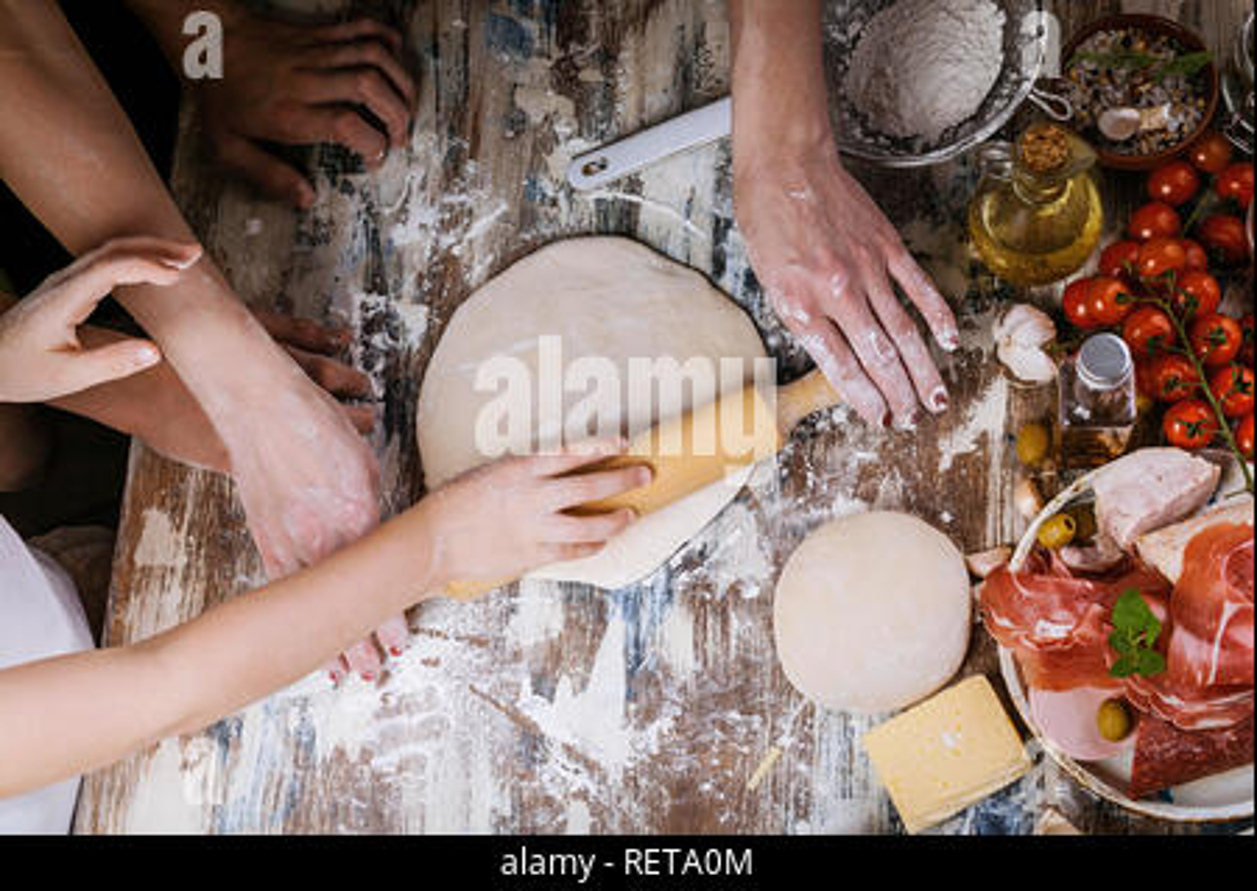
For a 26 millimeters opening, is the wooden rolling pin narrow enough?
no
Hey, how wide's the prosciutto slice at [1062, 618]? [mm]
89
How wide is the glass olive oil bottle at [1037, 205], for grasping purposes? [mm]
98
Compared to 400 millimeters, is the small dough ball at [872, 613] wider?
no
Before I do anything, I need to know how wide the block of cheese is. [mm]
103
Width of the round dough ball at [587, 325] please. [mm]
266
